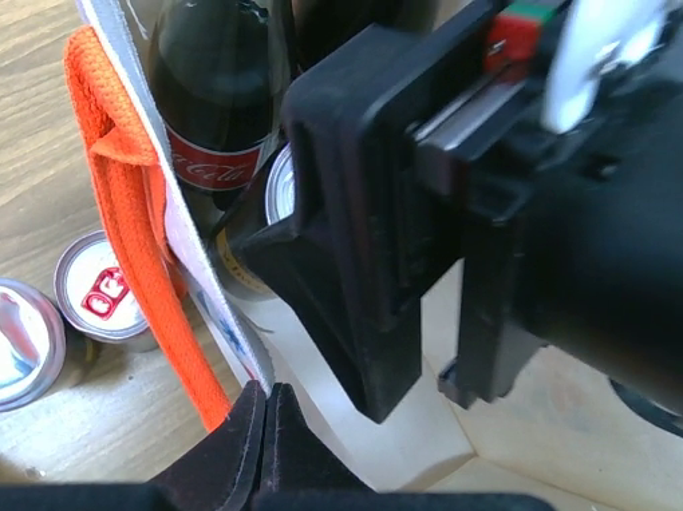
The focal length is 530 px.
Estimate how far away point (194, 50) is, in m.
0.185
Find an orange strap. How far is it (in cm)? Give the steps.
Position in the image: (126, 174)
Opposite edges: (110, 239), (164, 223)
Size in the image = √((164 - 110)² + (239 - 223)²) = 56 px
True size ≈ 1.6 cm
Depth = focal length · true size / size in the image = 530 · 1.6 / 56 = 15.1 cm
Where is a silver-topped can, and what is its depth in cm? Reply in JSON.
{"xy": [2, 348], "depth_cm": 21.4}
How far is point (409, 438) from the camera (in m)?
0.400
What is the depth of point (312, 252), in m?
0.146
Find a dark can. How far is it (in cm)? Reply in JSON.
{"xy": [267, 201], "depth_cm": 18.2}
